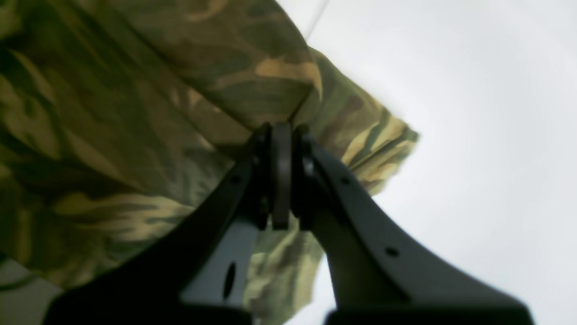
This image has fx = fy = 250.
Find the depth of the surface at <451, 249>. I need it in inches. About 8.7 in
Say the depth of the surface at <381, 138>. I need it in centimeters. About 18.5 cm
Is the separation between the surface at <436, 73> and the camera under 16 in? Yes
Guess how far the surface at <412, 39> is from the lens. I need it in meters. About 0.174 m
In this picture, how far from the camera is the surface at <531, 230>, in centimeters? About 22.9 cm
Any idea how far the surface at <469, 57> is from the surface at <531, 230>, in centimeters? About 17.6 cm
